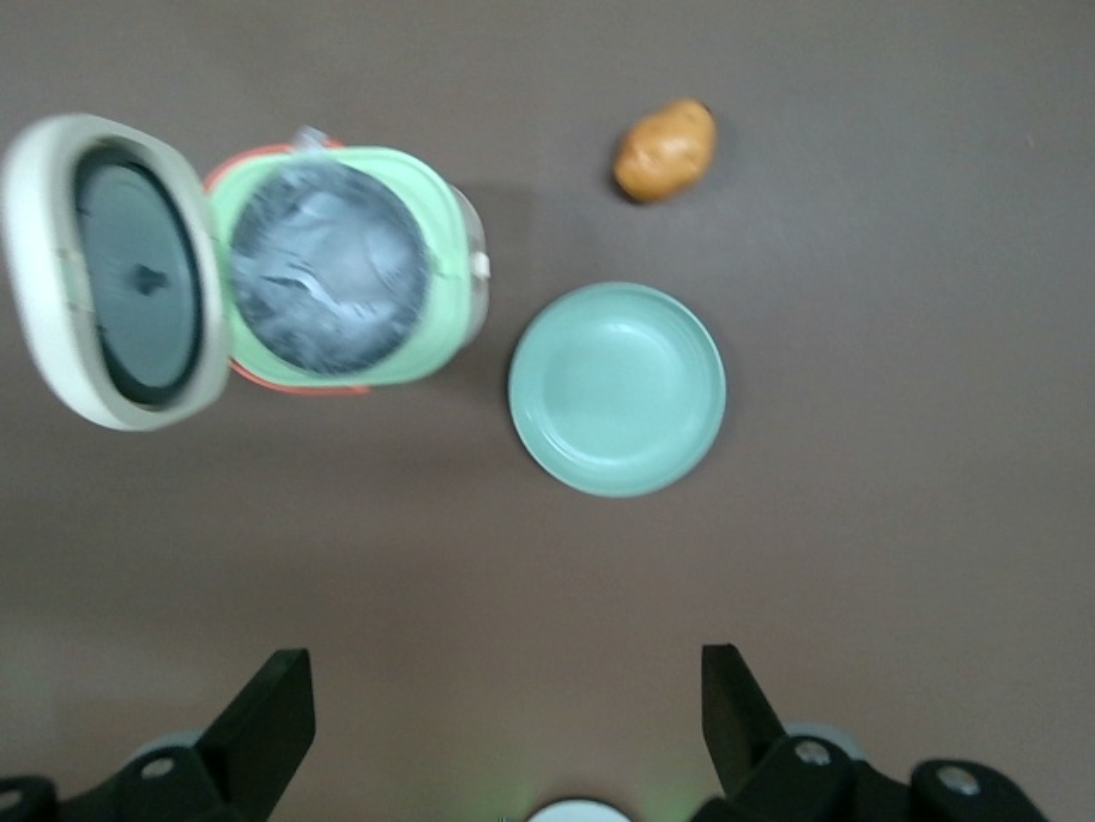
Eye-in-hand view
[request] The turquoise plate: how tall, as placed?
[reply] 0.7 in
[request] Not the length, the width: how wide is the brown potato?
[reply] 3.5 in
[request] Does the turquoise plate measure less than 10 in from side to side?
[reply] Yep
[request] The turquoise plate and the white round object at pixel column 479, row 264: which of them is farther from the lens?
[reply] The turquoise plate
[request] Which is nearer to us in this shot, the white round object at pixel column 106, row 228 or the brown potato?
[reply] The white round object
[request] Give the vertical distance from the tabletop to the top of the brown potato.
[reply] 2.2 in
